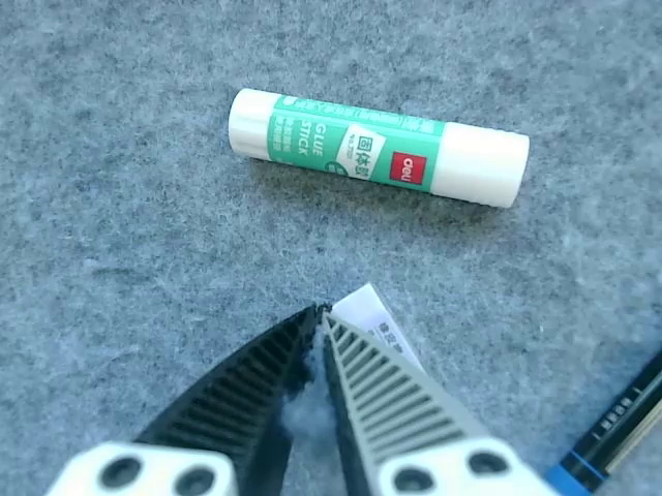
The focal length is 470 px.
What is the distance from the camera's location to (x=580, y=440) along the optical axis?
0.424 ft

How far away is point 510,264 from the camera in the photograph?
0.436 feet

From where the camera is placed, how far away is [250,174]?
14.8cm

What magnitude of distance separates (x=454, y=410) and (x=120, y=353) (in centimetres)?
10.8

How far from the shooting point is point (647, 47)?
5.16 inches

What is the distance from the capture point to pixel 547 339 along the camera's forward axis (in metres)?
0.129

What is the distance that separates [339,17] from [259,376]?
111 mm

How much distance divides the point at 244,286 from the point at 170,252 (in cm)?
2.7

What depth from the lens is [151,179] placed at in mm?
152

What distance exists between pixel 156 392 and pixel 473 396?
9.6cm

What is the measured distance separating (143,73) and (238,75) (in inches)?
1.29

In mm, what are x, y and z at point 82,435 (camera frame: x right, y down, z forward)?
(-79, 60, 149)

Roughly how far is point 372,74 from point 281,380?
9.6 centimetres

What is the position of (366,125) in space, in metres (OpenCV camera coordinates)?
(0.010, -0.034, 0.131)

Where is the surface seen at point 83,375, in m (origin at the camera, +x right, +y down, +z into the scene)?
(-0.080, 0.041, 0.150)

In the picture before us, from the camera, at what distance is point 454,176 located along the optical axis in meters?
0.126

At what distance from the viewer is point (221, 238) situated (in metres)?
0.147

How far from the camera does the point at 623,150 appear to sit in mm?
133

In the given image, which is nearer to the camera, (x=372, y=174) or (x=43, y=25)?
(x=372, y=174)

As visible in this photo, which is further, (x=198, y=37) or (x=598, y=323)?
(x=198, y=37)
